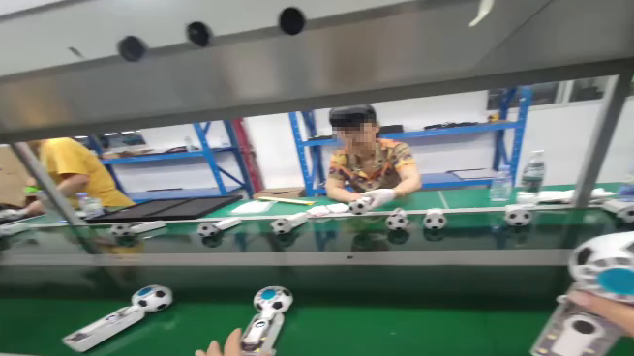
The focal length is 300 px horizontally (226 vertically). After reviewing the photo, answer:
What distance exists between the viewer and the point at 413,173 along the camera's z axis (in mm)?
1252

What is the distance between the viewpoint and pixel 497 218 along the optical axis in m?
1.131

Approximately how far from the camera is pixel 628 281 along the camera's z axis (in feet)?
0.540

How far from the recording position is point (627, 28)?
0.817m

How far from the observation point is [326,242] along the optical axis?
3.829m

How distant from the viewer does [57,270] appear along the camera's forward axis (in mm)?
1453
